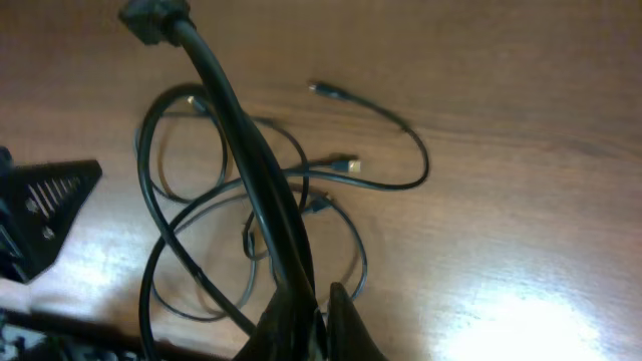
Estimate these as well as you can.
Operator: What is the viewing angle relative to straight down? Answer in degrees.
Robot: 11°.
